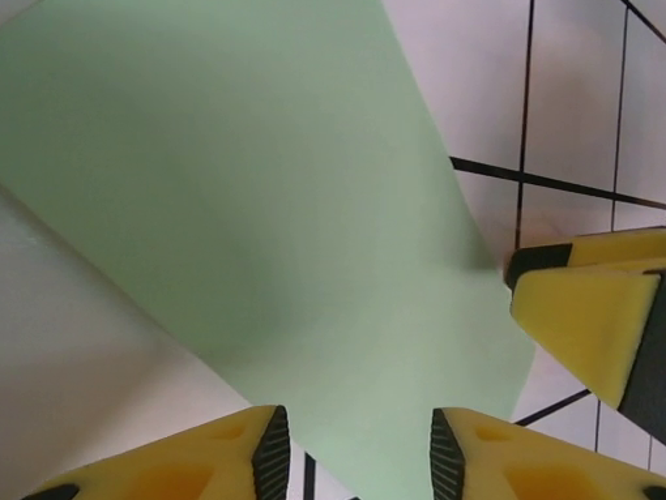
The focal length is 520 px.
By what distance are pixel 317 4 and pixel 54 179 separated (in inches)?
2.89

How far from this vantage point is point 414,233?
0.510 ft

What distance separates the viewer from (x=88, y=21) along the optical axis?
9.1 cm

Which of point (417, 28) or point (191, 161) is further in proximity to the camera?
point (417, 28)

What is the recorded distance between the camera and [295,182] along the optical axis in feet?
0.408

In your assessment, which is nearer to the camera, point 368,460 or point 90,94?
point 90,94

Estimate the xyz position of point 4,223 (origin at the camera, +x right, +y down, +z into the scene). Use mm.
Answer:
(-53, -4, 85)

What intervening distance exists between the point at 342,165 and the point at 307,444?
0.238ft

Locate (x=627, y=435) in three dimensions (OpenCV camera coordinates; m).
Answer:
(0.177, 0.112, 0.303)

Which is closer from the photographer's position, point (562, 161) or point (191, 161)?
point (191, 161)

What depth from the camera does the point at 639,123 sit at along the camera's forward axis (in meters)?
0.281

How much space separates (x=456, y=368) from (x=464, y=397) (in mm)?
13

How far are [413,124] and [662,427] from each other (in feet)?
0.335

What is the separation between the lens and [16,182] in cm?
8.6

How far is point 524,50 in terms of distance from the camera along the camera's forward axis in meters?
0.191

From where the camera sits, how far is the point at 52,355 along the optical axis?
92 millimetres

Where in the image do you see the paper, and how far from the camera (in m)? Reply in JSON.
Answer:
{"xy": [263, 161], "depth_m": 0.118}

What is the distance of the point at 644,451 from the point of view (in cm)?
33.0
